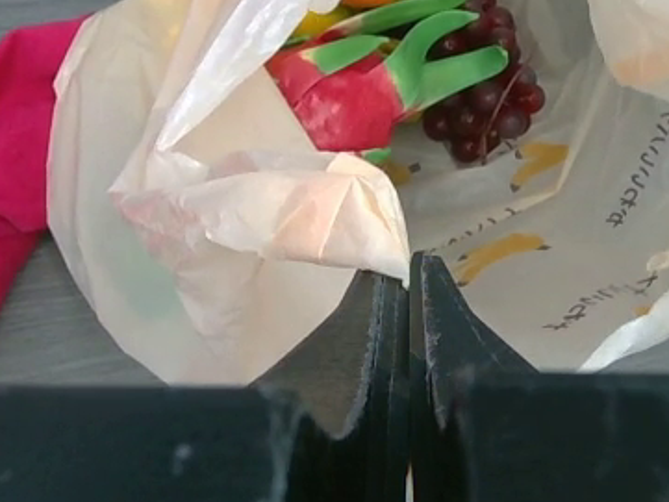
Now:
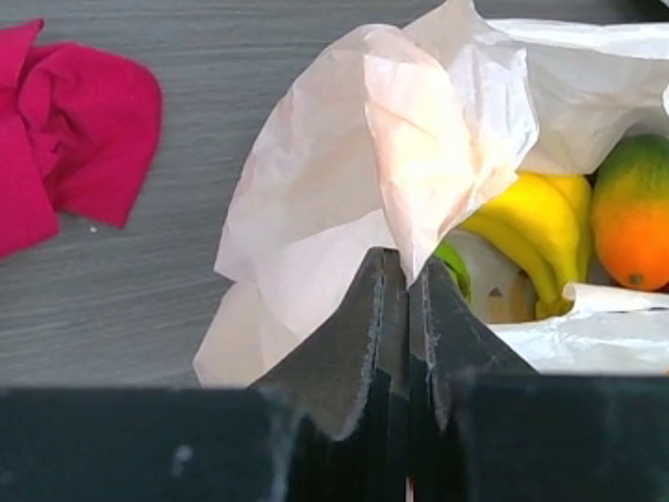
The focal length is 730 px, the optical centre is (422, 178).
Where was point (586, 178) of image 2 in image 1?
hidden
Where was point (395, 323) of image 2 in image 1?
on the gripper
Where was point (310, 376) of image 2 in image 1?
on the gripper
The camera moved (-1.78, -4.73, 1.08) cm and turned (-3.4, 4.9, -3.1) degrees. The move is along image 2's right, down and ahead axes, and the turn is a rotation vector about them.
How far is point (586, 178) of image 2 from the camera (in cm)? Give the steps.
Match in image 1: hidden, so can't triangulate
Depth ≈ 45.7 cm
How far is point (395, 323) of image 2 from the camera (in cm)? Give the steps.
Match in image 1: it moves with the camera, so can't triangulate
Depth ≈ 10.8 cm
